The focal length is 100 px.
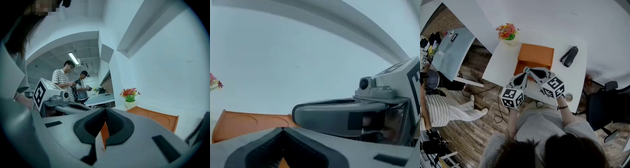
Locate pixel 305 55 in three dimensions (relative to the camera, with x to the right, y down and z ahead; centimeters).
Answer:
(-5.6, -17.5, 63.0)

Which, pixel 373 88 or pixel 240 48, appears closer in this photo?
pixel 373 88

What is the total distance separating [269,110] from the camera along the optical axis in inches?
21.76

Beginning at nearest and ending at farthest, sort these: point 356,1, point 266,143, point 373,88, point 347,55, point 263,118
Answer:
point 266,143 < point 373,88 < point 263,118 < point 356,1 < point 347,55

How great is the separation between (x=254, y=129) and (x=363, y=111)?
256 millimetres

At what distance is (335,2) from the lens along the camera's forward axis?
1.853 feet

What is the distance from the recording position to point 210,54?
337 mm

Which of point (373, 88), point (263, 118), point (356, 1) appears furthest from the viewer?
point (356, 1)

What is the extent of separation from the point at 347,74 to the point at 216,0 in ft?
3.399

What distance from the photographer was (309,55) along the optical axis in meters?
0.644

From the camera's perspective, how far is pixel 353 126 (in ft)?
0.371

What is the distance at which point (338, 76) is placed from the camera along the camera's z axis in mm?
788

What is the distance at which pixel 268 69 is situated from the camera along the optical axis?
52.0cm

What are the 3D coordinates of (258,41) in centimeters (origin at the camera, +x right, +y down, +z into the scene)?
(-29.8, -23.7, 47.2)

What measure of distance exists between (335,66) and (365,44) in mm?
437

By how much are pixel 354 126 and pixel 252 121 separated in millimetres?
282

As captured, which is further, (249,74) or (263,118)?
(249,74)

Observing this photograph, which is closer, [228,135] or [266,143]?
[266,143]

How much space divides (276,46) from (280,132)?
541 millimetres

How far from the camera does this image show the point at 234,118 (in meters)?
0.231

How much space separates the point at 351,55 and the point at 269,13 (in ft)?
2.232

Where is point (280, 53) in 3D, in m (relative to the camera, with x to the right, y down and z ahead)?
(-0.189, -0.179, 0.547)

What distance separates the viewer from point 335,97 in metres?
0.800
